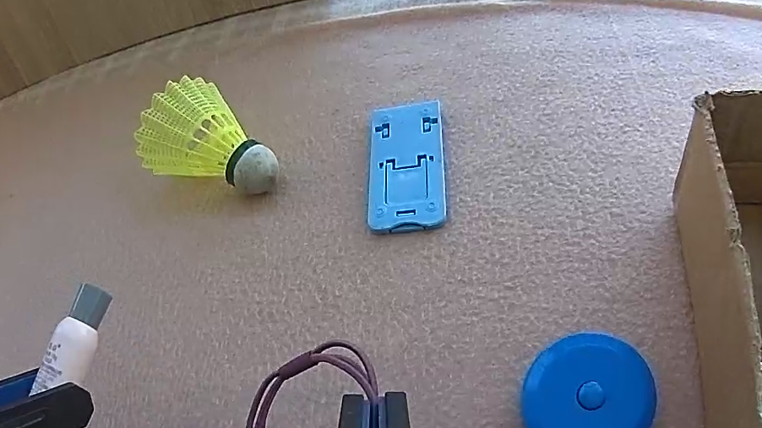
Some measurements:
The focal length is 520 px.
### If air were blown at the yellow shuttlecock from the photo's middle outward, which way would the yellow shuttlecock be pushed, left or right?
left

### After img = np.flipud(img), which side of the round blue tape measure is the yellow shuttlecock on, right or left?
left

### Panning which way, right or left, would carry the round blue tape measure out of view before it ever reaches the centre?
left

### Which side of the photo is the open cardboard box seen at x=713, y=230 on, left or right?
right

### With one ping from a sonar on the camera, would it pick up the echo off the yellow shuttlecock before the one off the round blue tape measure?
no

